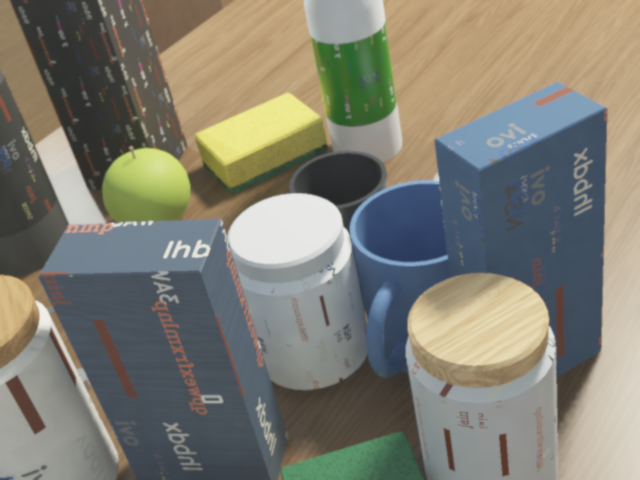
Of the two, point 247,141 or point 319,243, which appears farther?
point 247,141

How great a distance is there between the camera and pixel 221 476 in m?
0.525

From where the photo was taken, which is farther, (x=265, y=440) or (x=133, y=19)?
(x=133, y=19)

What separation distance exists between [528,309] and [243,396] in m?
0.153

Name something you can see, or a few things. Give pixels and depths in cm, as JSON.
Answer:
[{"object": "sponge", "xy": [261, 143], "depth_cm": 76.1}]

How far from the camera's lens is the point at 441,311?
442 mm

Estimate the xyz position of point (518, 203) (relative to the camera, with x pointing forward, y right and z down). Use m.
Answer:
(0.461, 0.100, -0.018)

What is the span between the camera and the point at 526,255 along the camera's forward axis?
0.484 meters

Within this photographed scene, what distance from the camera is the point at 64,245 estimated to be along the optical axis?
0.457 m

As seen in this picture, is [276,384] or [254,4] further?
[254,4]

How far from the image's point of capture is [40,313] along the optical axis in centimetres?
48.9

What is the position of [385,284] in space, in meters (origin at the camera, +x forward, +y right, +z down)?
(0.528, 0.038, 0.026)

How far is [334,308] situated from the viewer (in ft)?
1.783

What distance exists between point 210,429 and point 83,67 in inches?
14.05

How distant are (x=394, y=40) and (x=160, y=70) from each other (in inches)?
10.43

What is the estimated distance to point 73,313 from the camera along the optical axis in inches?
17.89

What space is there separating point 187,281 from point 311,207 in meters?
0.143

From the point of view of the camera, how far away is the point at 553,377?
1.443 ft
